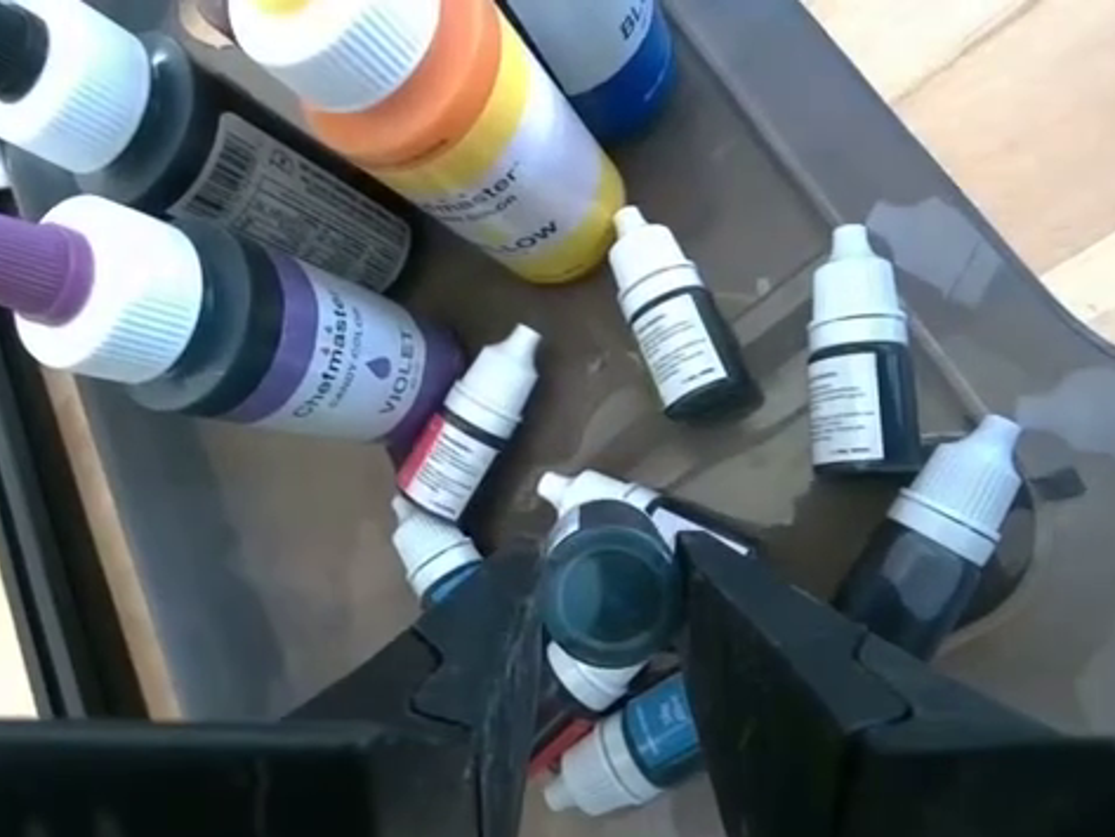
(1) If you had to point to where the small dark bottle near x=866, y=427 is, would you point left or right of centre?
Solution: right
(2) Measuring distance in pixels from the image's bottom edge, which of the small dark bottle near x=866, y=427 or the blue bottle near x=604, y=38 is farther?
Solution: the blue bottle
(3) Which image half, right or left, should the arm drop a lid in so it is on the other side from the small dark bottle near x=866, y=427?
Solution: left
(4) If objects were handed over in order from the top of the image to the bottom, which of the blue bottle near x=604, y=38 or the small dark bottle near x=866, y=427 would be handed over last?
Solution: the small dark bottle
